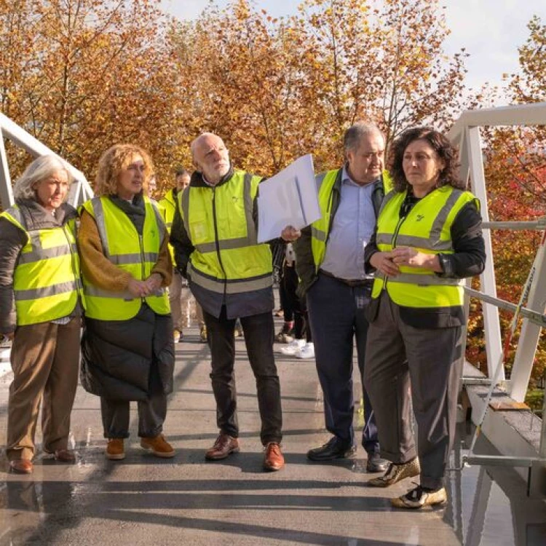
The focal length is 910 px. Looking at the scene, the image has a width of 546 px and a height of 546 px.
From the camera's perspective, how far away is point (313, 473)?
453 centimetres

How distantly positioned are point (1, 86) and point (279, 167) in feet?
26.5

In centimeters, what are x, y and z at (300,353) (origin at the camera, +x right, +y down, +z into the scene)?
(24, 71, 809)

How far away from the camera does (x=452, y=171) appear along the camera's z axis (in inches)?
159

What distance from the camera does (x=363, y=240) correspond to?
466cm

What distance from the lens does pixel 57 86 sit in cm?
2339

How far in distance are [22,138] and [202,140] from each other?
1503mm

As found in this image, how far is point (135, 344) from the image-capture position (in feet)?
15.9

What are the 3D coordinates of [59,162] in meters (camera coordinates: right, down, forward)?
(-1.11, -0.57, 4.72)

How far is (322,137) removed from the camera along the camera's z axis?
2736 centimetres

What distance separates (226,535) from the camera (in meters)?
3.67

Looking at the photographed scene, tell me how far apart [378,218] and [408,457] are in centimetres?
115

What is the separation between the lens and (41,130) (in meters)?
23.4

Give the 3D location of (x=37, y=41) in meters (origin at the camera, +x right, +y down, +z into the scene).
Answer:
(-6.07, -5.98, 23.53)

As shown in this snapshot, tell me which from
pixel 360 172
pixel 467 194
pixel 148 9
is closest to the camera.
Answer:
pixel 467 194

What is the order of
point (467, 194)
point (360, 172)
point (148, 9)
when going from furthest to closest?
point (148, 9)
point (360, 172)
point (467, 194)

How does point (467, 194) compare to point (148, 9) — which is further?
point (148, 9)

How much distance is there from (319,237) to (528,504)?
170cm

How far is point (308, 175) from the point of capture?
439cm

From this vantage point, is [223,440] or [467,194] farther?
[223,440]

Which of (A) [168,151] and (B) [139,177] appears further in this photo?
(A) [168,151]

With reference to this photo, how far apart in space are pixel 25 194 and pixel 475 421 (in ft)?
9.15

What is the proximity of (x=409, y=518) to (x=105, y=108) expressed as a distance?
71.7ft
